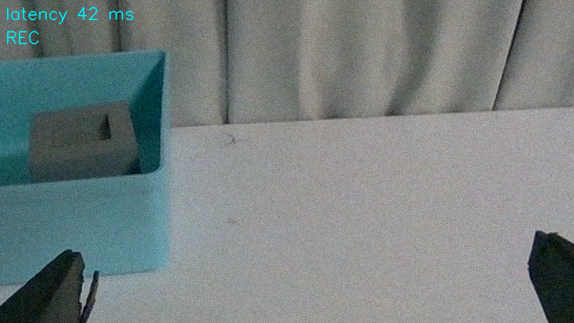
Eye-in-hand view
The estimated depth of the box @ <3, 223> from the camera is 405mm.
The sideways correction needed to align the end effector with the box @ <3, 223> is 183mm to the left.
